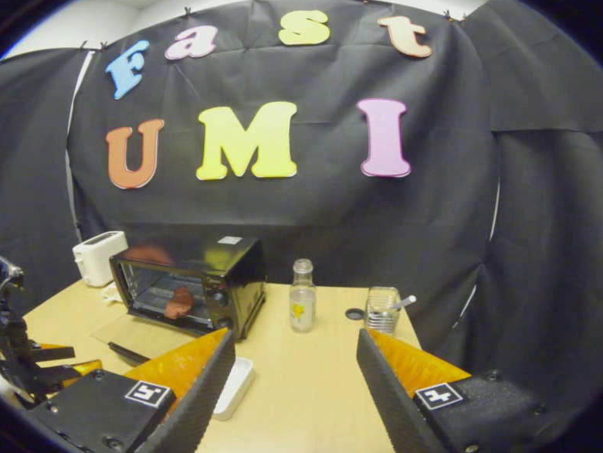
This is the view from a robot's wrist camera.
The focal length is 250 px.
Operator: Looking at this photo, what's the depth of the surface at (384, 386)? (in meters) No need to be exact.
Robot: 0.08m
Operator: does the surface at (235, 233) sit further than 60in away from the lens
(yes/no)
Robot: no
